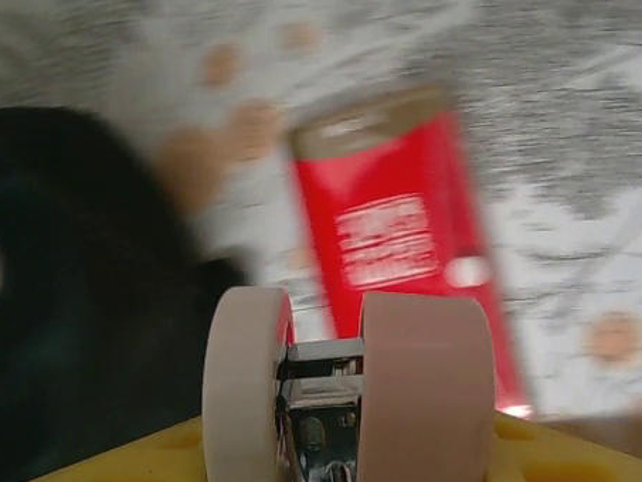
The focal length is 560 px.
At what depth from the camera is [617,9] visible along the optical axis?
0.686 feet

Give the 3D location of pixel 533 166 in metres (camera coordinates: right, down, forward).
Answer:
(0.088, -0.031, 0.224)

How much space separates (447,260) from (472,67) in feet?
0.272

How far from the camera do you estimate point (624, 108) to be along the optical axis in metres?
0.210

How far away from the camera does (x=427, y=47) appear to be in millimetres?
239

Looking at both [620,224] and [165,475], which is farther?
[620,224]

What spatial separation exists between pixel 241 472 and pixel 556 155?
7.75 inches

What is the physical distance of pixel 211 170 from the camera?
285 millimetres

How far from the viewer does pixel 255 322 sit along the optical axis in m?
0.072

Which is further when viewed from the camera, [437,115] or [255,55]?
[255,55]

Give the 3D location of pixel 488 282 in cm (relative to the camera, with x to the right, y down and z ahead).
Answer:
(7.0, 1.7, 22.9)

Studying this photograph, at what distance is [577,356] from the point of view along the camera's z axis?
22.1 cm

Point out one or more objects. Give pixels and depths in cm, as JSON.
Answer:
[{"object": "red book", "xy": [397, 219], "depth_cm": 23.8}]

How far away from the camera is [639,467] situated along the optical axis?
68 millimetres

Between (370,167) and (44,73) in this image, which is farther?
(44,73)

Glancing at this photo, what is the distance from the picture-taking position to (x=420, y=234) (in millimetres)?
235

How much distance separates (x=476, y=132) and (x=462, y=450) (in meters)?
0.189
